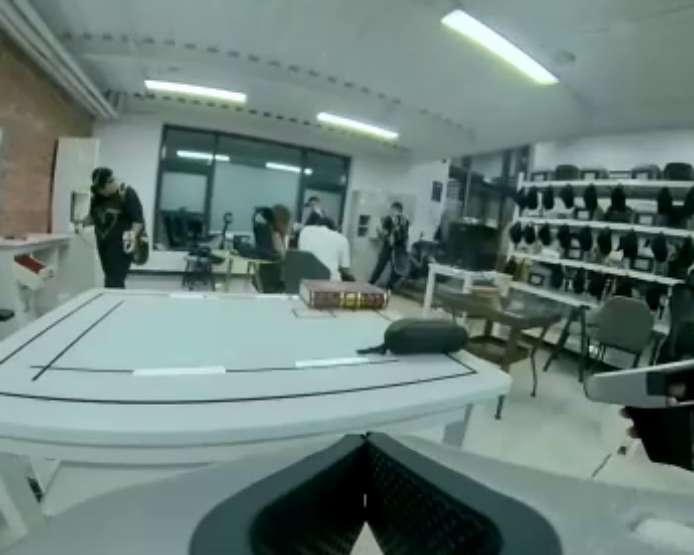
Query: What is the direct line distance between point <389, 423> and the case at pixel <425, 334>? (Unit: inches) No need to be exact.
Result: Roughly 8 in
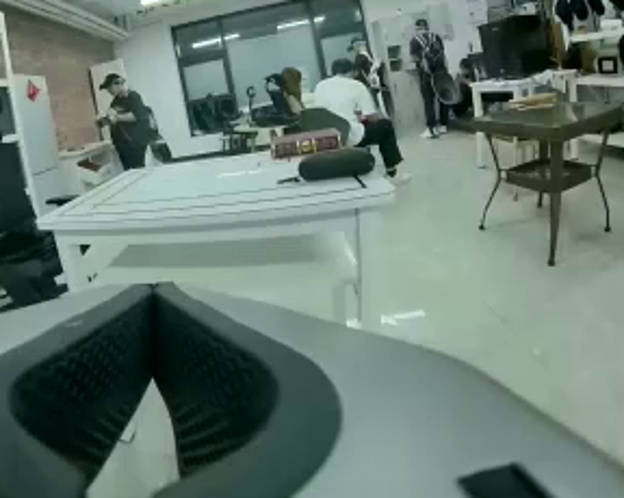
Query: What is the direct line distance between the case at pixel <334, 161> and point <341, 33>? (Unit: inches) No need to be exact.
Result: Roughly 187 in
